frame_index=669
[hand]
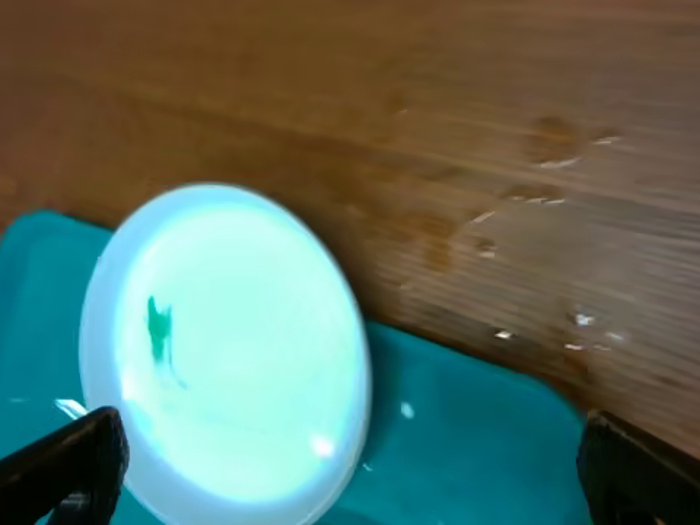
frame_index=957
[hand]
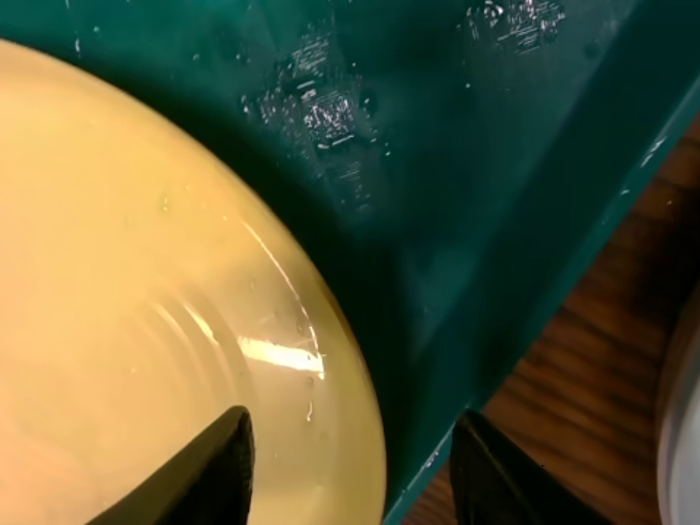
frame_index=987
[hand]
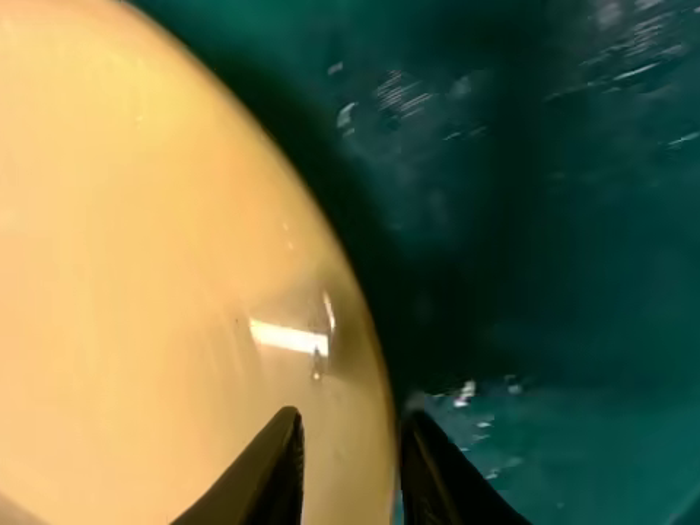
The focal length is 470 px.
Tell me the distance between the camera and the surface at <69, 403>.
12.9 cm
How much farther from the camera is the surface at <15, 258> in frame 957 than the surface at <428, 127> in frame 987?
3.5 cm
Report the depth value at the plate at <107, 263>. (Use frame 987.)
11.1 cm
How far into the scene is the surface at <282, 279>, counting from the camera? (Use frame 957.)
11.1 cm
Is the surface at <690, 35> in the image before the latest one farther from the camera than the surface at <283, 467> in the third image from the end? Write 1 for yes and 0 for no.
0
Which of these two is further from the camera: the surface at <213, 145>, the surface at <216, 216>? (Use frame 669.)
the surface at <213, 145>
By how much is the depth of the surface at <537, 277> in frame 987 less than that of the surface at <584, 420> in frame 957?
2.9 cm
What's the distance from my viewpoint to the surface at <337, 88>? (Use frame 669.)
27.3 cm
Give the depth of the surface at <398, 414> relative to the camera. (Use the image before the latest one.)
12.5 cm
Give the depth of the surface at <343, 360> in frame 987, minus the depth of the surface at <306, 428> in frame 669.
-14.5 cm
